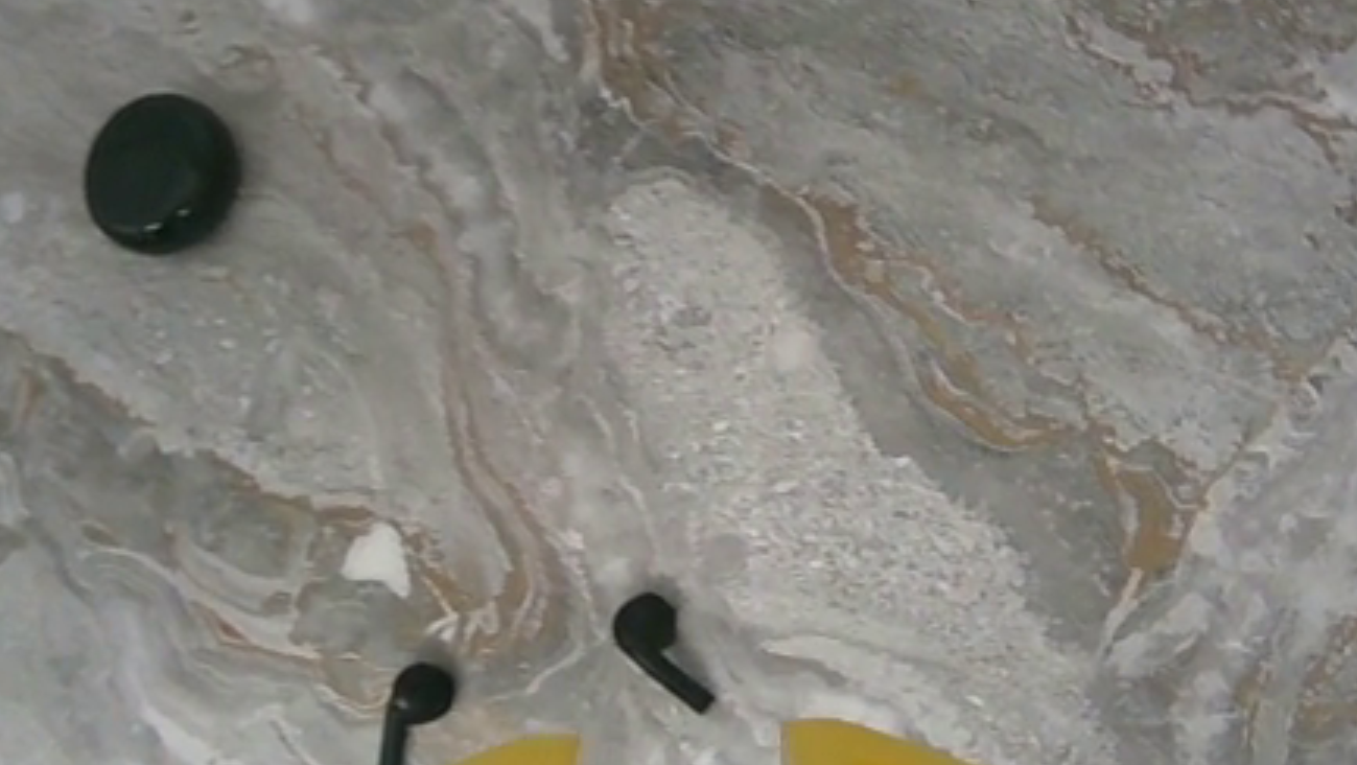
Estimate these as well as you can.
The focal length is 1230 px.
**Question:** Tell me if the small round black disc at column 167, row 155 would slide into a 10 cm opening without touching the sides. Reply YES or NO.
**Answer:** YES

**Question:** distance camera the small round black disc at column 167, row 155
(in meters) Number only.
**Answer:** 0.358

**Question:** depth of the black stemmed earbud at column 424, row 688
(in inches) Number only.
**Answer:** 12.5

